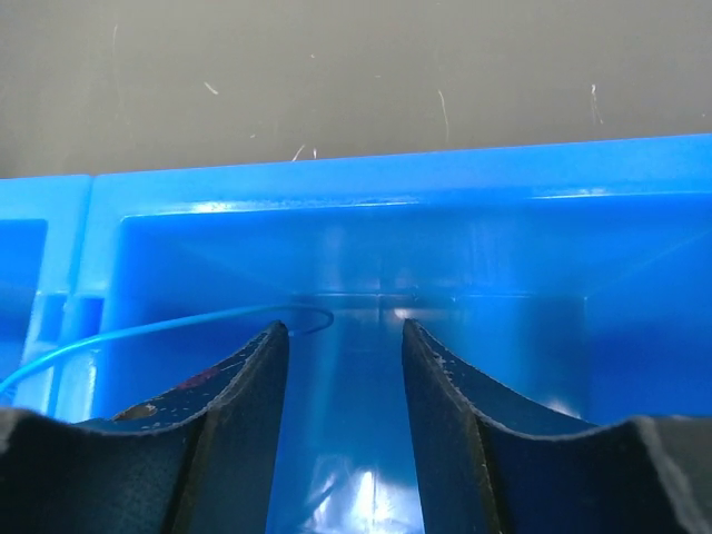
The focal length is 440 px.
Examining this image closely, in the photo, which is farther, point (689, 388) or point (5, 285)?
point (5, 285)

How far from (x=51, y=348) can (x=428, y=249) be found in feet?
0.318

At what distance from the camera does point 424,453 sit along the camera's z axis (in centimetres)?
10.9

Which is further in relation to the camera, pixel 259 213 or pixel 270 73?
pixel 270 73

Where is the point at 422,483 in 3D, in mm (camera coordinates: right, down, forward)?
(17, 56, 114)

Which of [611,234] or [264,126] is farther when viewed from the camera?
[264,126]

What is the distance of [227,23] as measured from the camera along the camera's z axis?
0.828 feet

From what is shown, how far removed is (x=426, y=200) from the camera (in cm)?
8.9

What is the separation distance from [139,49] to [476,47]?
0.200 meters

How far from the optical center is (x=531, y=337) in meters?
0.179

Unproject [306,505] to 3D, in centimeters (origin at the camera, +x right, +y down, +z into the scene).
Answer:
(-2.1, 10.0, 18.5)

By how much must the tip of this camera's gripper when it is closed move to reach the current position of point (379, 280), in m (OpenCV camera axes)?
(0.013, -0.016, 0.018)

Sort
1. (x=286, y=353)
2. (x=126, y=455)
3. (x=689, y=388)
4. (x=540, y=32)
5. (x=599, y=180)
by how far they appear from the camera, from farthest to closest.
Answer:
(x=540, y=32) > (x=286, y=353) > (x=689, y=388) > (x=599, y=180) > (x=126, y=455)

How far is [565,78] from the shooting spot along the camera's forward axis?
20.2cm

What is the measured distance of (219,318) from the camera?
13.8cm

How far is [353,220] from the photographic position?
0.100 metres

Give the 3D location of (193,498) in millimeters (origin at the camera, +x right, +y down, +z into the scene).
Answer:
(-23, 32, 61)

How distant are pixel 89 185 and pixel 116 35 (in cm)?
22.3

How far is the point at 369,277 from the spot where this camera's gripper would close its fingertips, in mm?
24

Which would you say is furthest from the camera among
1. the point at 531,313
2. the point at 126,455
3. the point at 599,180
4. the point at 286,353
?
the point at 531,313

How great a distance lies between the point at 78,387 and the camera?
9.8 cm

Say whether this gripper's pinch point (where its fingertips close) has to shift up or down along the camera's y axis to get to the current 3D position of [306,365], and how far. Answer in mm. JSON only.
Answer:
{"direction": "down", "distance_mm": 23}

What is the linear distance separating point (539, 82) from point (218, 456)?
209 mm

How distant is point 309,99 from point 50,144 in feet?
0.546

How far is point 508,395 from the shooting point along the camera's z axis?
0.283 feet

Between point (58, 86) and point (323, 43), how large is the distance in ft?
0.572

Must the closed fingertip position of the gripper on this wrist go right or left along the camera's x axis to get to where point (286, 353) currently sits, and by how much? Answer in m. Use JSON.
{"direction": "left", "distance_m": 0.020}
